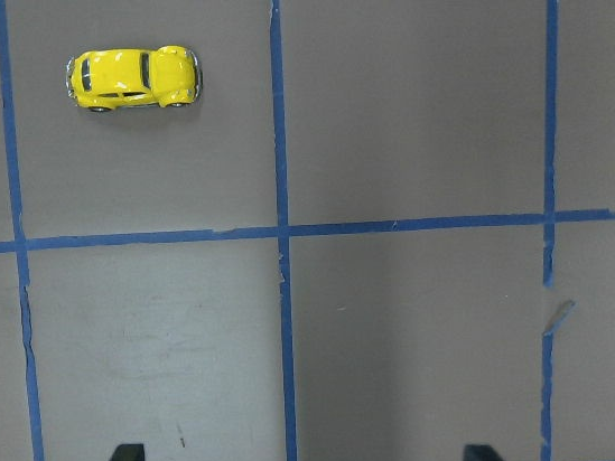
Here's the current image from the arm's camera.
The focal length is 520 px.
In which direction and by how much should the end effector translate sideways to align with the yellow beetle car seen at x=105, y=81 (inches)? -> Left by 5.5 inches
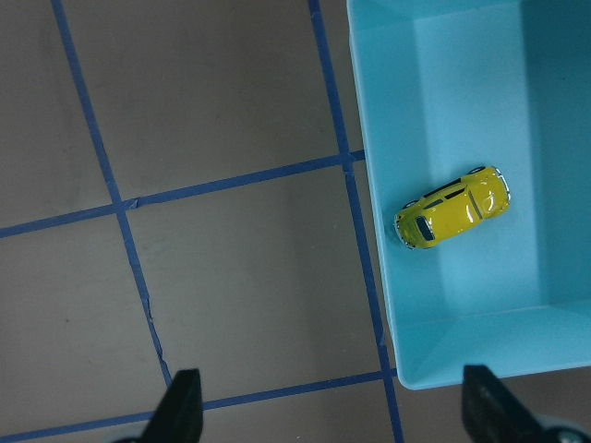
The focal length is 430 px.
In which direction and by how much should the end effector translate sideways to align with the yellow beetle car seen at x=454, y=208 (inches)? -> Right by 5.3 inches
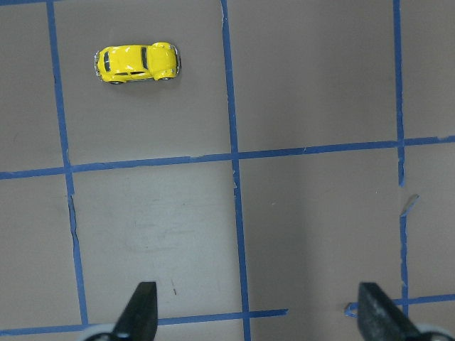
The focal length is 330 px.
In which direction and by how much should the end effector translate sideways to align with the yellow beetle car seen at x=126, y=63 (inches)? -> Left by 5.8 inches
